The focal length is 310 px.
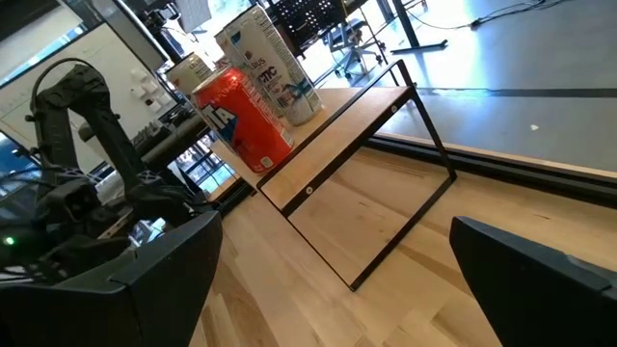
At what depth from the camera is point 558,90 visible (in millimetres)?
1739

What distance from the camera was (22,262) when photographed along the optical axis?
410 mm

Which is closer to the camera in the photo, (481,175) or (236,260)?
(481,175)

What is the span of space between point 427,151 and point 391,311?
9.52 inches

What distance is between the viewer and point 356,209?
1.566ft

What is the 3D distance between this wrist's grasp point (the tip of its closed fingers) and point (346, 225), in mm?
361

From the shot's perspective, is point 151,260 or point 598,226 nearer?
point 151,260

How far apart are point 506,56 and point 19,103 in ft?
11.699

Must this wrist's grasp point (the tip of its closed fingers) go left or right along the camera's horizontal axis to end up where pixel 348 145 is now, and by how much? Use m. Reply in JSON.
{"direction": "right", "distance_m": 0.026}

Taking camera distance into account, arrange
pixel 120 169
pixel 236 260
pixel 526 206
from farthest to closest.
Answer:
pixel 120 169 > pixel 236 260 > pixel 526 206

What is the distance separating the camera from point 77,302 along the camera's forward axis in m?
0.047

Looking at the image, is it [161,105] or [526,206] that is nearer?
[526,206]

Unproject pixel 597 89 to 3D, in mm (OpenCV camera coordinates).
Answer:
(1467, -440, 1599)

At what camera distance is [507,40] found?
2.452 metres

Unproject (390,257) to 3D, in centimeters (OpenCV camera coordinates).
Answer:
(9.3, 10.1, 37.5)

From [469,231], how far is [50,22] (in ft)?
11.633

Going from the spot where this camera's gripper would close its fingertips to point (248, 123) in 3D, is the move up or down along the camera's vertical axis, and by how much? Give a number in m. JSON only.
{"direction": "up", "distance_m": 0.074}

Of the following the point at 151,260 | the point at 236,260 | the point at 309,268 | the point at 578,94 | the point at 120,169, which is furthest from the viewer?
the point at 578,94

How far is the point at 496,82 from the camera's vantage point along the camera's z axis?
2118 millimetres

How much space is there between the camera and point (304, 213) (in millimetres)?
545

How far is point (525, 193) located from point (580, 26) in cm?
253.7

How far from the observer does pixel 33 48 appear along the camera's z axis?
255.5 cm

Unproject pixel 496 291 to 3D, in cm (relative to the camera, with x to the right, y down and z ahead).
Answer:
(5.1, 3.3, 8.6)

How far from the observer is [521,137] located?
163.8 cm

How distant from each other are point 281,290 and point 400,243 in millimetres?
176

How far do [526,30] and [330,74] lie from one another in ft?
5.960

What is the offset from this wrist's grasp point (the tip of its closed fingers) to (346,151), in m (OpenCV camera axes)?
(0.024, -0.042, 0.219)
